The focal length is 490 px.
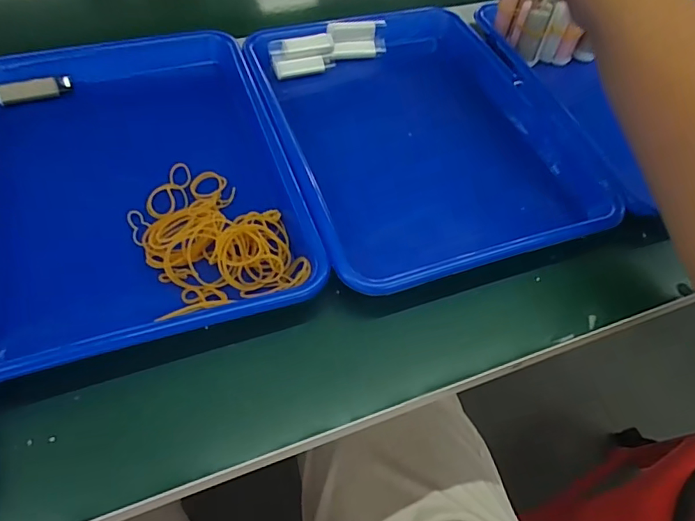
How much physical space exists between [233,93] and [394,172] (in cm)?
18.0

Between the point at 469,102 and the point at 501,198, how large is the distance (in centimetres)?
11.5

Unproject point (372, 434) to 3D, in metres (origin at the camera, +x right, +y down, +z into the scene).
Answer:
(0.025, 0.172, 0.484)

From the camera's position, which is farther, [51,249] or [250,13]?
[250,13]

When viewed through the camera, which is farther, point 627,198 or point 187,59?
point 187,59

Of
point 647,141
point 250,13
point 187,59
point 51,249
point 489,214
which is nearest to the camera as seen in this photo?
point 647,141

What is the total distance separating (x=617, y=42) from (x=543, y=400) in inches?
38.96

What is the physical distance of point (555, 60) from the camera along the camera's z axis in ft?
1.766

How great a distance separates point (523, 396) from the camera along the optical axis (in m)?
1.165

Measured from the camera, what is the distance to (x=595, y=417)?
3.693 feet

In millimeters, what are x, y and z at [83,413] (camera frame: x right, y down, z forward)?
(-163, 95, 304)

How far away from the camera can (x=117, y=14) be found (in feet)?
4.545

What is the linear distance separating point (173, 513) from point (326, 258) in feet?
1.129

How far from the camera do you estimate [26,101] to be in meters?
0.444

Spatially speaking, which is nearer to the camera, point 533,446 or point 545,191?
point 545,191

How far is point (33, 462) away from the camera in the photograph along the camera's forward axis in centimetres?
28.9

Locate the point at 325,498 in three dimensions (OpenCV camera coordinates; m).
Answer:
(-0.023, 0.249, 0.514)

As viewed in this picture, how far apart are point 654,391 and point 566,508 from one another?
383mm

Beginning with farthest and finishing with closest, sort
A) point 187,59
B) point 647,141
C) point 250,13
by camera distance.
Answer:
point 250,13 > point 187,59 > point 647,141

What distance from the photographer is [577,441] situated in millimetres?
1128

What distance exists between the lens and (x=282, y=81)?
1.612 ft

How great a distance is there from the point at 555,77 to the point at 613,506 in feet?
2.253

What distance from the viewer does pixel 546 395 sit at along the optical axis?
1.157 meters
